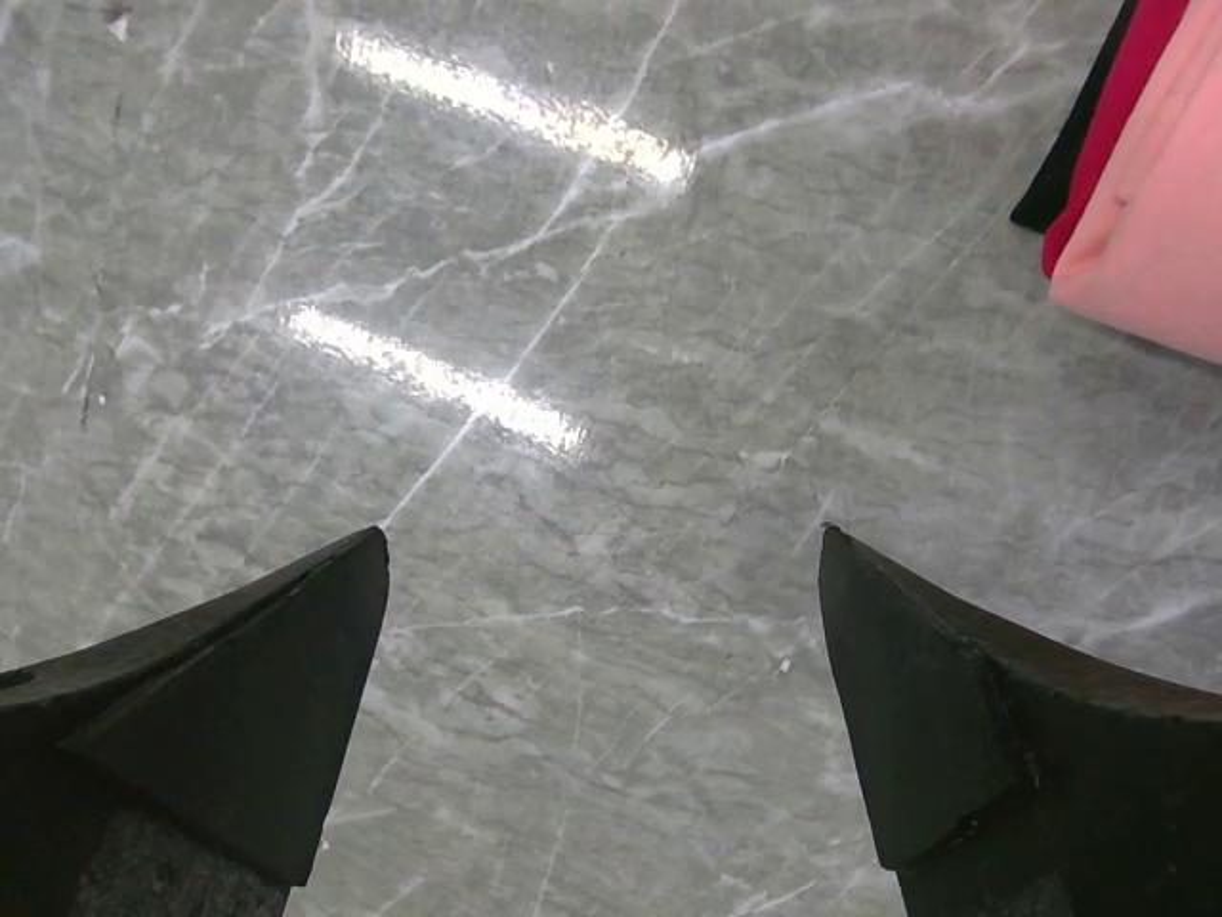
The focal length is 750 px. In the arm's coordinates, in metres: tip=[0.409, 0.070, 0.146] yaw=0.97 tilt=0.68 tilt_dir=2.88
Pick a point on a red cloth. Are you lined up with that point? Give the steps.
Red cloth: at (1114, 100)
Where the gripper would land if lowered straight down: (711, 421)
Offset right in the picture ≈ 0.110 m
Offset up in the picture ≈ 0.098 m
Picture right, in the arm's axes = (cos(yaw), sin(yaw)) = (cos(0.97), sin(0.97)) = (0.565, 0.825)
Picture up, in the arm's axes = (-sin(yaw), cos(yaw)) = (-0.825, 0.565)
Move = offset right × picture right + offset up × picture up = 0.110 × (0.565, 0.825) + 0.098 × (-0.825, 0.565) = (-0.019, 0.146) m
Target = tip + move = (0.409, 0.070) + (-0.019, 0.146) = (0.390, 0.216) m
Length of the move = √((-0.019)² + 0.146²) = 0.147 m
Lined up (within 0.02 m)? 0.147 ≥ 0.02, so no
